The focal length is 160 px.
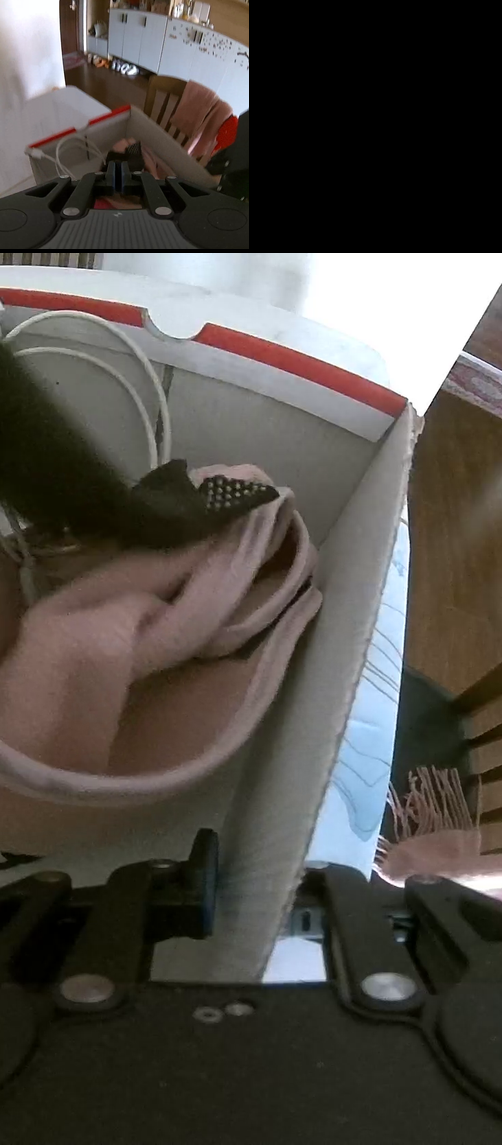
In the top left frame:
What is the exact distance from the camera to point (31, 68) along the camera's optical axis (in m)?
0.97

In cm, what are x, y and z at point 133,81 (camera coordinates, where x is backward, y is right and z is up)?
(-214.2, 12.8, 60.9)

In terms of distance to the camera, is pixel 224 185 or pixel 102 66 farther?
pixel 102 66

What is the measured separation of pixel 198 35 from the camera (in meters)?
1.32

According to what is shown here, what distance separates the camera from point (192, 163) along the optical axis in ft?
0.73

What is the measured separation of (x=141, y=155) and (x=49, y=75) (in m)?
1.17

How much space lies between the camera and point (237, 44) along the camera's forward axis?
107.0cm

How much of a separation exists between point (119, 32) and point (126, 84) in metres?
0.83

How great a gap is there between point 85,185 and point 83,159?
24.3cm

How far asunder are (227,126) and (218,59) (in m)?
1.24

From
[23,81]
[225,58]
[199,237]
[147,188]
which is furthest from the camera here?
[225,58]

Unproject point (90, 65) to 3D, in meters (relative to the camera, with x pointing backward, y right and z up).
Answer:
(-2.441, -0.562, 0.990)

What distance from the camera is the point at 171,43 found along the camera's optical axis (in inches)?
62.81

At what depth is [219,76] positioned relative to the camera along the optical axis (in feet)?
4.50

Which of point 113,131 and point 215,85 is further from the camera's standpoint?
point 215,85

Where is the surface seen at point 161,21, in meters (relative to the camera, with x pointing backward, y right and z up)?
(-1.517, 0.450, 1.207)

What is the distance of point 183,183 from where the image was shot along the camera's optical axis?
8.3 centimetres

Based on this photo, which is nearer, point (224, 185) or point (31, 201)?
point (31, 201)

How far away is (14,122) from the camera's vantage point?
0.38 metres

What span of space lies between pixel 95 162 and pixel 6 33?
1.03 metres

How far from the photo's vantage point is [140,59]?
2033mm

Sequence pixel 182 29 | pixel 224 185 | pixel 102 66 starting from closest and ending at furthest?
pixel 224 185
pixel 182 29
pixel 102 66

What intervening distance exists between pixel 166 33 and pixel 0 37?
5.417 feet
